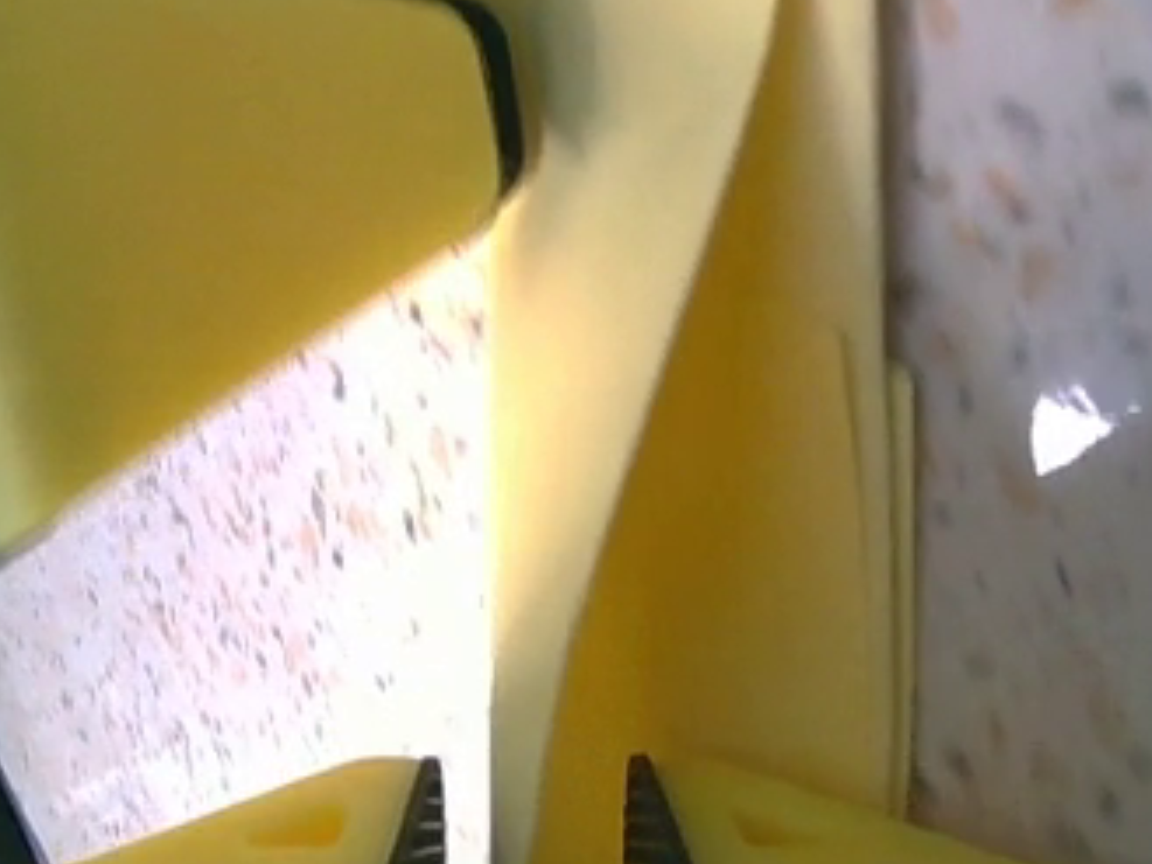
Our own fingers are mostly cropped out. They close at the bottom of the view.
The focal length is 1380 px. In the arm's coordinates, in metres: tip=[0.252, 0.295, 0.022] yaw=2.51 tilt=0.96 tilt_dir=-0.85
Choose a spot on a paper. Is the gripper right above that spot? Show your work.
Paper: at (723, 445)
Going straight down, the gripper lands at: (673, 760)
Offset right in the image ≈ 0.003 m
Offset up in the image ≈ 0.025 m
Image right, in the arm's axes = (cos(yaw), sin(yaw)) = (cos(2.51), sin(2.51)) = (-0.807, 0.590)
Image up, in the arm's axes = (-sin(yaw), cos(yaw)) = (-0.590, -0.807)
Move = offset right × image right + offset up × image up = 0.003 × (-0.807, 0.590) + 0.025 × (-0.590, -0.807) = (-0.017, -0.018) m
New position = tip + move = (0.252, 0.295) + (-0.017, -0.018) = (0.235, 0.277) m
Distance to move = √((-0.017)² + (-0.018)²) = 0.025 m
Lined up (within 0.02 m)? 0.025 ≥ 0.02, so no
